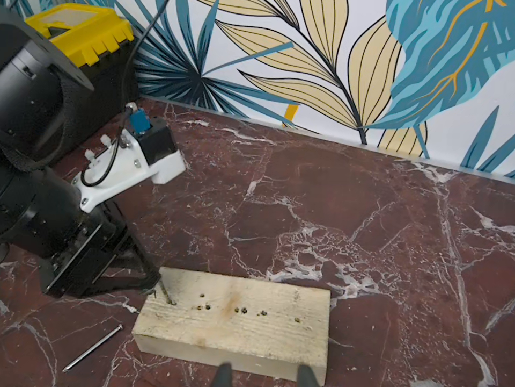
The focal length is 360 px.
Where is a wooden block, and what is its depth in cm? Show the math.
Location: (265, 345)
Opposite edges: (143, 307), (327, 338)
Span in the image = √((327 − 143)² + (338 − 307)²) = 187 px
Physical span ≈ 19.9 cm
Distance = focal length × physical span ÷ span in the image = 360 × 19.9 ÷ 187 = 38.3 cm
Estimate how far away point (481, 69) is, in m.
0.535
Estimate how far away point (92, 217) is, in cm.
28.2
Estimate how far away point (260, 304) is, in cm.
39.4
